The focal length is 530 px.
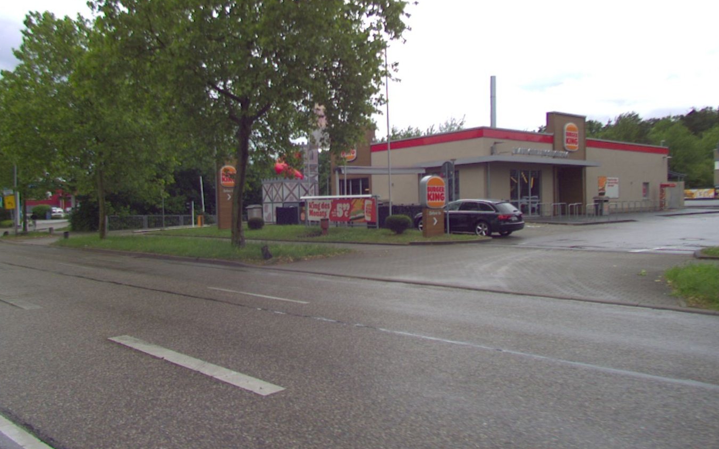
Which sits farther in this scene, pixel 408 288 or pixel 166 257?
pixel 166 257

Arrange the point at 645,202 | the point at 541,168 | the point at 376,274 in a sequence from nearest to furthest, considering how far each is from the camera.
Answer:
the point at 376,274 < the point at 541,168 < the point at 645,202

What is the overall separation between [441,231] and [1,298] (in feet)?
49.0

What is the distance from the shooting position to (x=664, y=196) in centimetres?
4433

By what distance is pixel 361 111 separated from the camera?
691 inches

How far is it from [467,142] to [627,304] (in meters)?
23.1

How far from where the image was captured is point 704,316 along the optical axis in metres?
8.17

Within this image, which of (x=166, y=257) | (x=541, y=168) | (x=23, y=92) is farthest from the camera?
(x=541, y=168)

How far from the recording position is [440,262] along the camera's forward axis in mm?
14706

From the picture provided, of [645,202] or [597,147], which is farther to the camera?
[645,202]

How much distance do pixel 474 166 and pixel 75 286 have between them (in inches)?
940

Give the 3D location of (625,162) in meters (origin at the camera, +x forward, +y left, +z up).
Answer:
(41.65, -19.91, 4.59)

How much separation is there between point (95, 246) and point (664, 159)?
4411 cm

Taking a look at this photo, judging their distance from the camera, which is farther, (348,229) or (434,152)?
(434,152)

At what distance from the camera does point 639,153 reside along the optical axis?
142ft

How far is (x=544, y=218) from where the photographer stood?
3308cm

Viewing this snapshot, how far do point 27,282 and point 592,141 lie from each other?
36340mm

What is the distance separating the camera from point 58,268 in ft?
51.4

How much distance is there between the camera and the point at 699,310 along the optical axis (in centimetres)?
851

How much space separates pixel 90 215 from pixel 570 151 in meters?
35.1

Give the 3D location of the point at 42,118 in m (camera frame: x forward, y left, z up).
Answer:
(22.71, 14.28, 4.65)

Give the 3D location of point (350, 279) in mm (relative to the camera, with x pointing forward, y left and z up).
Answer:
(12555, 215, -1255)

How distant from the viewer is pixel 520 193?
3299cm
